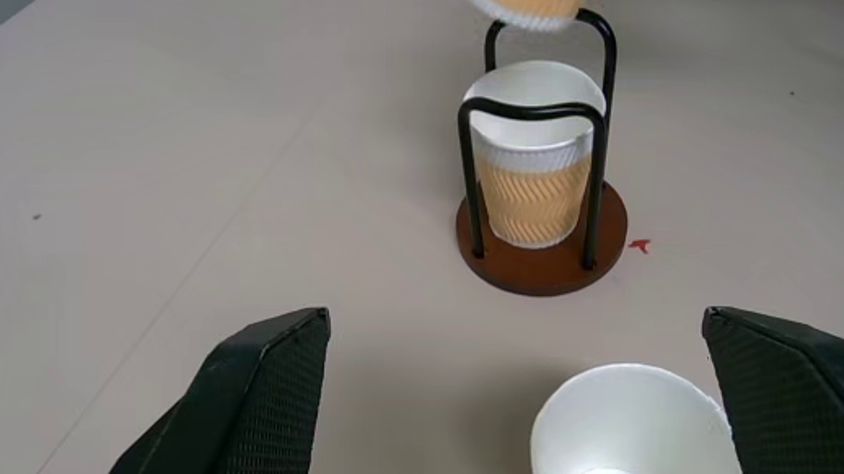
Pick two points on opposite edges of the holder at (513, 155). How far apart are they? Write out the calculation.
Physical span ≈ 7.0 cm
Edge pixels: (463, 158), (606, 150)
Apparent span = √((606 - 463)² + (158 - 150)²) = 143 px
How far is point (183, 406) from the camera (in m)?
0.069
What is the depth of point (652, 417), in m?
0.256
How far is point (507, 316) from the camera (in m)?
0.360
